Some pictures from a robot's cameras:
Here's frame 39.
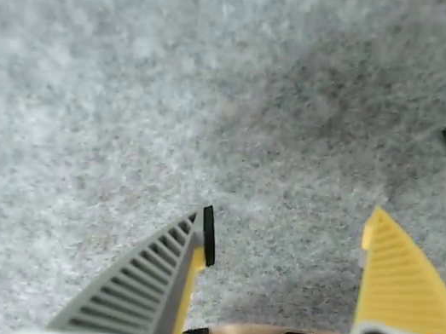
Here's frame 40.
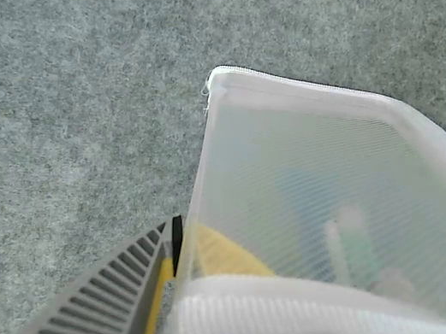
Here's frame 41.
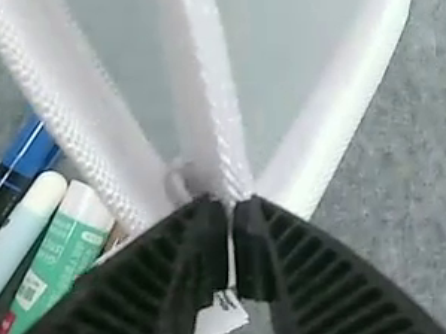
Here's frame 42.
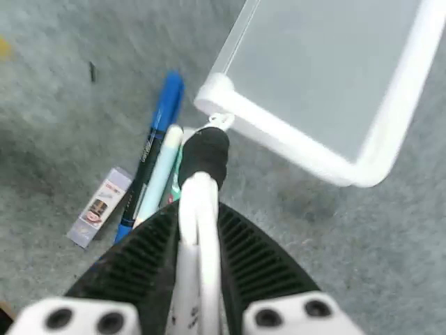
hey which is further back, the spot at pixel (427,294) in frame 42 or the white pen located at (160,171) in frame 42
The spot at pixel (427,294) in frame 42.
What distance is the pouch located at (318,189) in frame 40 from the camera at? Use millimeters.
190 mm.
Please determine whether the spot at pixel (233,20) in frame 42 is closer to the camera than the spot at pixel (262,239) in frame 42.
No.
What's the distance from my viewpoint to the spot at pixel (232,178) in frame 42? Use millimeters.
236 mm.
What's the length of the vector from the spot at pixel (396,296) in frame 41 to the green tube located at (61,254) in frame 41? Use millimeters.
150 mm.
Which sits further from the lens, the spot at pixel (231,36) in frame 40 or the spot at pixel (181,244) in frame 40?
The spot at pixel (231,36) in frame 40.
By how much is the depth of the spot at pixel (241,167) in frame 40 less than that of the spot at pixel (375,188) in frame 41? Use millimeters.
96 mm.
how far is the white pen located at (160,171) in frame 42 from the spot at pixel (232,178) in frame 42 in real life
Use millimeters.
53 mm.
